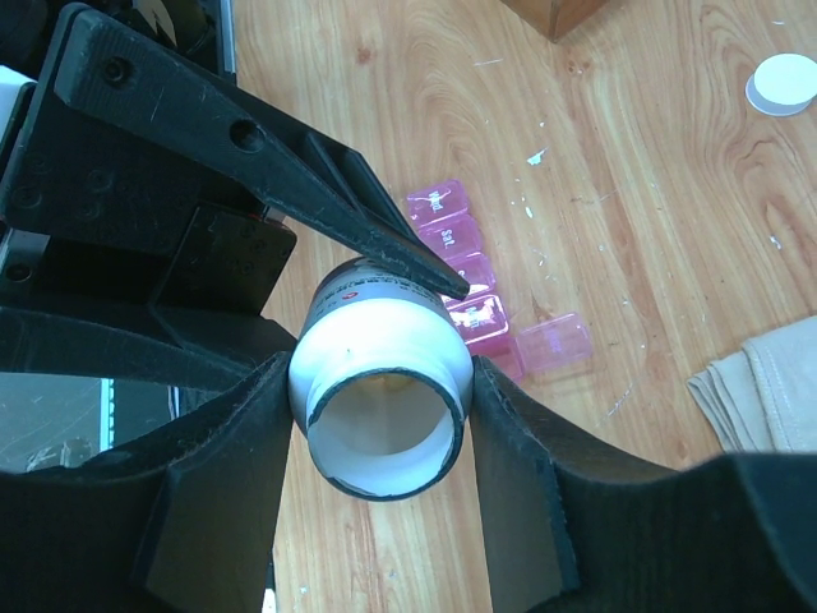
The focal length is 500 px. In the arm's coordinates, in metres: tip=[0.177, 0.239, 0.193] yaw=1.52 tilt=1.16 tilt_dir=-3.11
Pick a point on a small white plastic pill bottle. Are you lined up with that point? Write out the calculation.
Small white plastic pill bottle: pixel (381, 369)
Going straight down, the gripper lands at: (383, 368)
Error right in the picture: about 0.008 m
Error up in the picture: about -0.007 m
Picture right, in the arm's axes = (cos(yaw), sin(yaw)) = (cos(1.52), sin(1.52)) = (0.051, 0.999)
Picture up, in the arm's axes = (-sin(yaw), cos(yaw)) = (-0.999, 0.051)
Move = error right * picture right + error up * picture up = 0.008 * (0.051, 0.999) + (-0.007) * (-0.999, 0.051) = (0.007, 0.008) m
New position = tip + move = (0.177, 0.239) + (0.007, 0.008) = (0.184, 0.247) m
Length of the move = sqrt(0.007^2 + 0.008^2) = 0.011 m
Lined up (within 0.02 m)? 0.011 < 0.02, so yes
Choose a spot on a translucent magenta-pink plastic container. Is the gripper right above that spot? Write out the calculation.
Translucent magenta-pink plastic container: pixel (435, 203)
Going straight down, the gripper lands at: (383, 368)
Error right in the picture: about -0.002 m
Error up in the picture: about 0.136 m
Picture right, in the arm's axes = (cos(yaw), sin(yaw)) = (cos(1.52), sin(1.52)) = (0.051, 0.999)
Picture up, in the arm's axes = (-sin(yaw), cos(yaw)) = (-0.999, 0.051)
Move = error right * picture right + error up * picture up = -0.002 * (0.051, 0.999) + 0.136 * (-0.999, 0.051) = (-0.136, 0.005) m
New position = tip + move = (0.177, 0.239) + (-0.136, 0.005) = (0.041, 0.244) m
Length of the move = sqrt((-0.136)^2 + 0.005^2) = 0.136 m
Lined up (within 0.02 m)? 0.136 >= 0.02, so no
